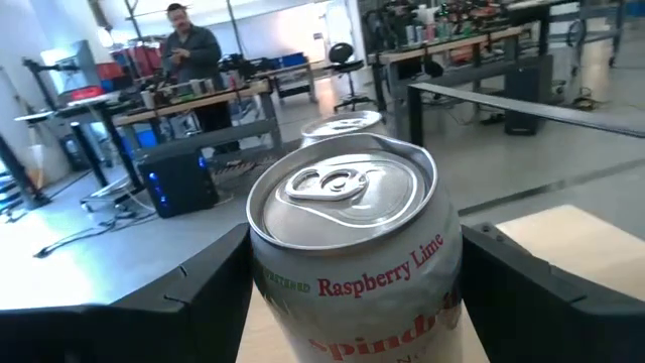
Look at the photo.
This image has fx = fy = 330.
end effector tip to the silver can @ (352, 251) distance (centimeters): 3
